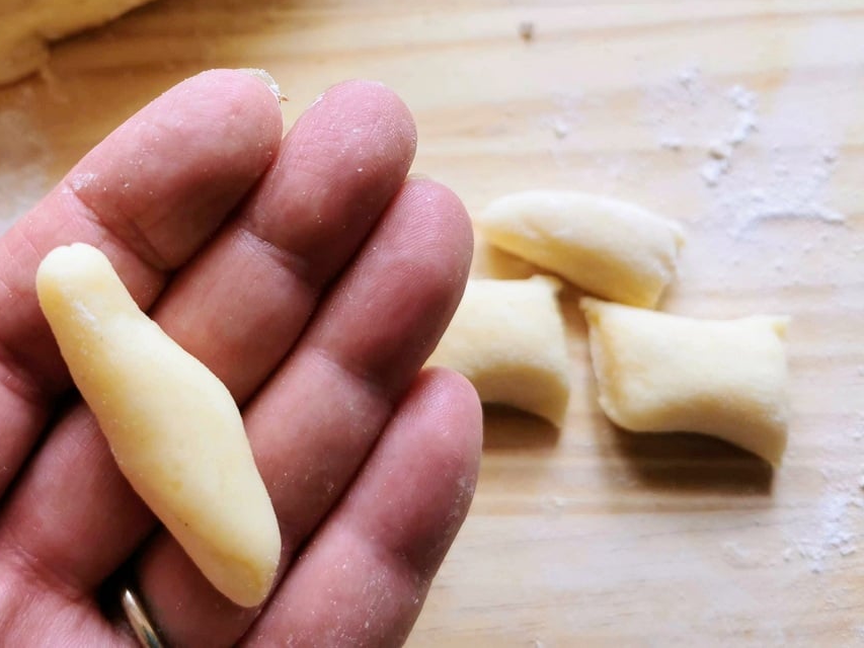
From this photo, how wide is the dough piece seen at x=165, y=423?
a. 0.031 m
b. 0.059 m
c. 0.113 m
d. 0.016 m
d
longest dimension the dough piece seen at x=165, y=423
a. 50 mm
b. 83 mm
a
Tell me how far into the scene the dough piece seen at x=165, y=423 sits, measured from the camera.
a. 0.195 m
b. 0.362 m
a
